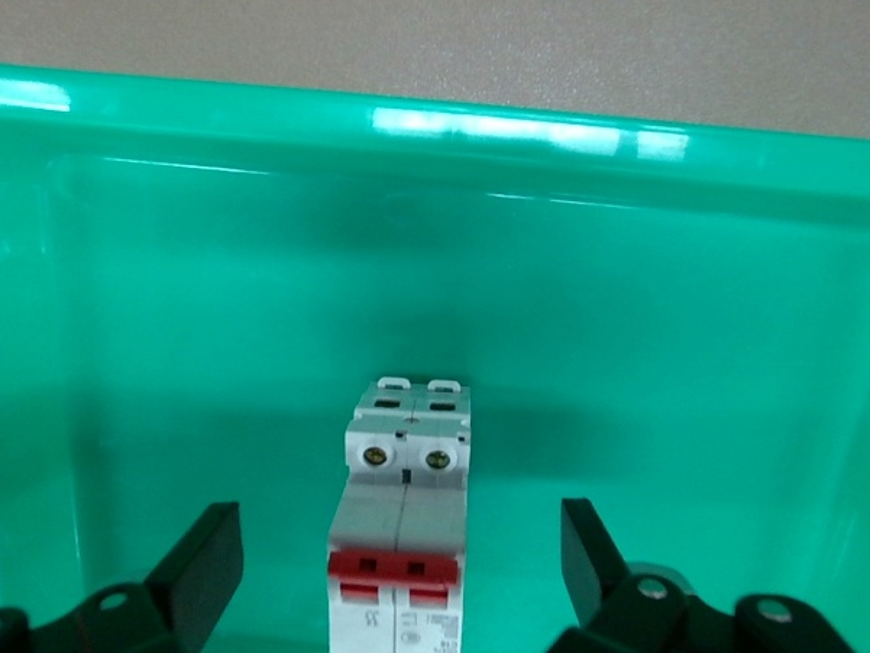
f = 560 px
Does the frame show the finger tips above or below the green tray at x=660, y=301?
below

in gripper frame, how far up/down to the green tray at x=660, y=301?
0.059 m up

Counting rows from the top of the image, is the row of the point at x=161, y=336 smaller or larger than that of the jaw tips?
smaller

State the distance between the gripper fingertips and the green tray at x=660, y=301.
0.107 m

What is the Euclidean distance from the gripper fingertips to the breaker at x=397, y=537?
0.025 m

